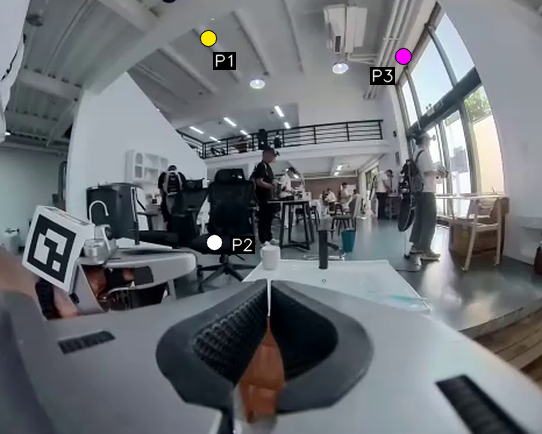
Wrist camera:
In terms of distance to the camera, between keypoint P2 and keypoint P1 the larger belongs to keypoint P1.
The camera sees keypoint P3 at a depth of 3.1 metres.
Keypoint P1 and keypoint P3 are 6.4 metres apart.
